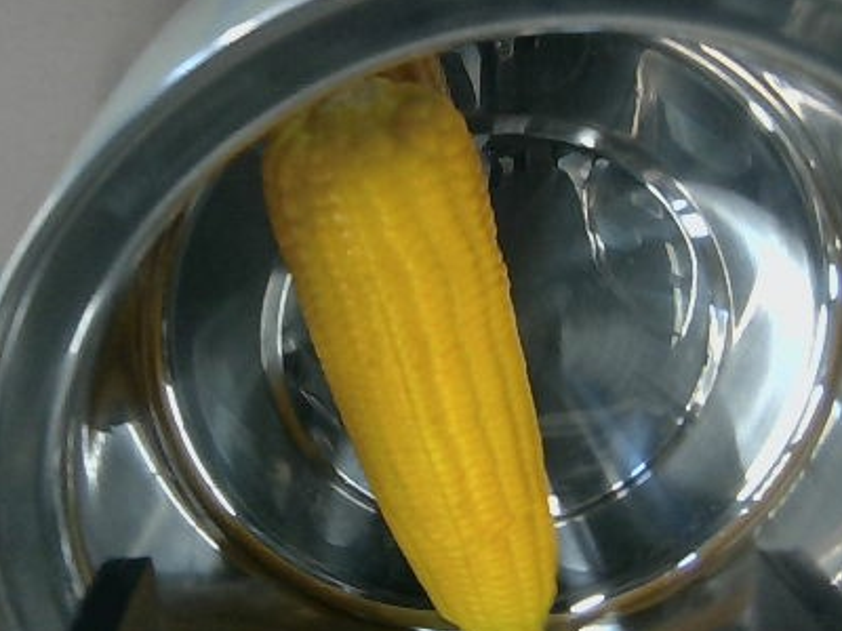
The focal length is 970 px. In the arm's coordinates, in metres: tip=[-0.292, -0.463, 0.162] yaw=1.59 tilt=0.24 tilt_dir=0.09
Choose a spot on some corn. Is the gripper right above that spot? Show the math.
Corn: at (375, 179)
Where the gripper would land: (418, 380)
Offset right in the picture ~ -0.009 m
Offset up in the picture ~ 0.047 m
Picture right, in the arm's axes = (cos(yaw), sin(yaw)) = (cos(1.59), sin(1.59)) = (-0.019, 1.000)
Picture up, in the arm's axes = (-sin(yaw), cos(yaw)) = (-1.000, -0.019)
Move = offset right * picture right + offset up * picture up = -0.009 * (-0.019, 1.000) + 0.047 * (-1.000, -0.019) = (-0.047, -0.010) m
Goal = tip + move = (-0.292, -0.463) + (-0.047, -0.010) = (-0.339, -0.473) m
Length of the move = sqrt((-0.047)**2 + (-0.010)**2) = 0.048 m
Lined up (within 0.02 m)? 0.048 >= 0.02, so no
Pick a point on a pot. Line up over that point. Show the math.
Pot: at (800, 295)
Where the gripper would land: (418, 380)
Offset right in the picture ~ 0.107 m
Offset up in the picture ~ 0.000 m
Picture right, in the arm's axes = (cos(yaw), sin(yaw)) = (cos(1.59), sin(1.59)) = (-0.019, 1.000)
Picture up, in the arm's axes = (-sin(yaw), cos(yaw)) = (-1.000, -0.019)
Move = offset right * picture right + offset up * picture up = 0.107 * (-0.019, 1.000) + 0.000 * (-1.000, -0.019) = (-0.002, 0.107) m
Goal = tip + move = (-0.292, -0.463) + (-0.002, 0.107) = (-0.294, -0.356) m
Length of the move = sqrt((-0.002)**2 + 0.107**2) = 0.107 m
Lined up to begin with (within 0.02 m)? 0.107 >= 0.02, so no
